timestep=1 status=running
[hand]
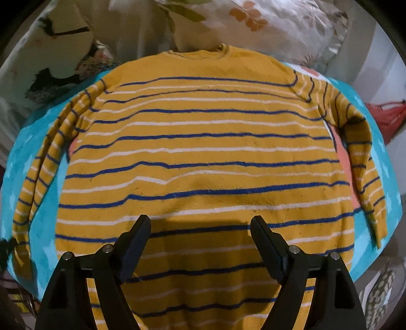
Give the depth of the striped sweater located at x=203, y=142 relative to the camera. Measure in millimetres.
179
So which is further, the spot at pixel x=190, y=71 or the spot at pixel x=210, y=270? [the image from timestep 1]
spot at pixel x=190, y=71
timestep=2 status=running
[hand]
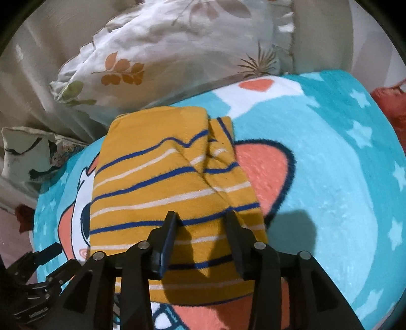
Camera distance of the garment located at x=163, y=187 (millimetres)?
138
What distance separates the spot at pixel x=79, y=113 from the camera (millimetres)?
287
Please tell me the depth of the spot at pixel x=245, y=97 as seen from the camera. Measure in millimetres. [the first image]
206
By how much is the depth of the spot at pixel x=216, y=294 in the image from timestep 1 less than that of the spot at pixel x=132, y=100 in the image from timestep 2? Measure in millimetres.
137
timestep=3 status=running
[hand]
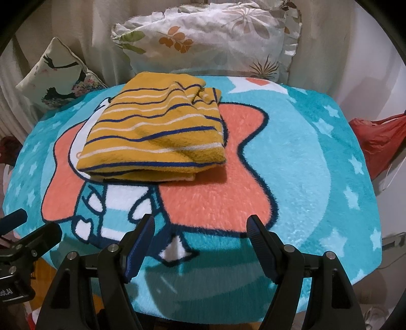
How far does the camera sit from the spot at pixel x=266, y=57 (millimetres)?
285
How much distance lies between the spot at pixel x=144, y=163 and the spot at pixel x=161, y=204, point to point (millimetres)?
58
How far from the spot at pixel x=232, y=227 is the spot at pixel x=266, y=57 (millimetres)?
394
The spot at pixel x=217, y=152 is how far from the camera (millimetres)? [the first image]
173
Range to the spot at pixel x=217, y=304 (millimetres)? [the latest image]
130
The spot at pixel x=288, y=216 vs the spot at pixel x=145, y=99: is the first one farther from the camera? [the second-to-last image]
no
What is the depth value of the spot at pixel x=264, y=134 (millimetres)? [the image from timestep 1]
184
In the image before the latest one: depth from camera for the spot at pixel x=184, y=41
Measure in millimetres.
163
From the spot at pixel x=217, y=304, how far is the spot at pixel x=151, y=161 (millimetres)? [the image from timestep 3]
185
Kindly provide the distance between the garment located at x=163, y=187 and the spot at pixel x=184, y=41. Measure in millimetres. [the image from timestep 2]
207
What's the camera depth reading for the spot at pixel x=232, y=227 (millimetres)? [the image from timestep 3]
176
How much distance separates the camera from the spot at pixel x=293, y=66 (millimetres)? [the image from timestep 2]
218
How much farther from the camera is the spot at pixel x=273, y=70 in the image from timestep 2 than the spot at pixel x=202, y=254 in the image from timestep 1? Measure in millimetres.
109
